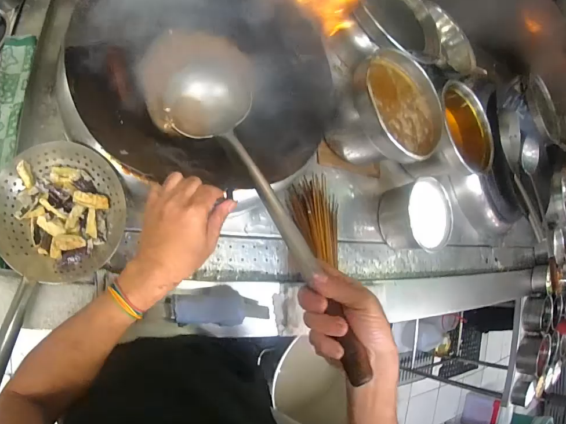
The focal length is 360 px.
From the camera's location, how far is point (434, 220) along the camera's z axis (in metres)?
0.790

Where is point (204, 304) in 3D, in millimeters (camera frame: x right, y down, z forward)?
(-122, 149, 551)

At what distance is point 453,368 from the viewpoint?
1.879 m

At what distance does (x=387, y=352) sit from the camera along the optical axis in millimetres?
351

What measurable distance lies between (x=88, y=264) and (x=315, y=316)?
37.2 cm

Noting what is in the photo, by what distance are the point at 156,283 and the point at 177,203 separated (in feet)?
0.292

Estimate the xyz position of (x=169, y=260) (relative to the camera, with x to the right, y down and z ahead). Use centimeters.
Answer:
(-11.9, 5.2, 36.3)

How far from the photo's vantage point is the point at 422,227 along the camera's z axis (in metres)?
0.760

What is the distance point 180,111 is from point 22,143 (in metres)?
0.316

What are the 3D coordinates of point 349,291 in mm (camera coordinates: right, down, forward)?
(71, 79, 360)

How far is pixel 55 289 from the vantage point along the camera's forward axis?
469 mm

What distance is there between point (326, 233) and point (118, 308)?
17.63 inches

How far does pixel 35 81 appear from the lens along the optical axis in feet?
1.781

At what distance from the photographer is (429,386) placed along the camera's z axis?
5.887 ft

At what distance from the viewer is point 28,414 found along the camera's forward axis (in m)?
0.258

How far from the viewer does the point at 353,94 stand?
65.0 centimetres

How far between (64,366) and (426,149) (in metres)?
0.735
